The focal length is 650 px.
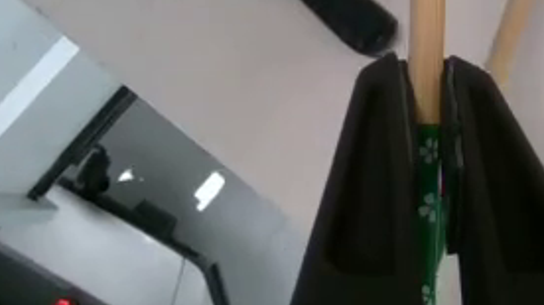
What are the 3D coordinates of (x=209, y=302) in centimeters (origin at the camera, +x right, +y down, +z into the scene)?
(-6.8, 17.0, 78.1)

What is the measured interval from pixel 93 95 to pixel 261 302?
416 mm

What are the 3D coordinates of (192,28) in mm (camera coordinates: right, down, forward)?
(-30, -47, 248)

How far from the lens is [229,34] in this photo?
0.810 ft

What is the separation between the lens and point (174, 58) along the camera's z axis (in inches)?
9.71

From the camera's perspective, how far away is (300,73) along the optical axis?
24.5 centimetres

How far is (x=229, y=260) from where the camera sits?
0.947 meters

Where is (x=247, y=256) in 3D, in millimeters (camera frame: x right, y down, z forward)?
(-32, 146, 951)

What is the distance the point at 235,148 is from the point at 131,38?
0.057m

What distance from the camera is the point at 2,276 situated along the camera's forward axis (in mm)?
800

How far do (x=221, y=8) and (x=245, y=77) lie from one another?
0.093 feet

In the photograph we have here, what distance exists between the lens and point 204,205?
3.170 feet

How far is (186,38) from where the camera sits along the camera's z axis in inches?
9.73

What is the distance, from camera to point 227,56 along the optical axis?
0.246m

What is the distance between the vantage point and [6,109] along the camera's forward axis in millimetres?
540
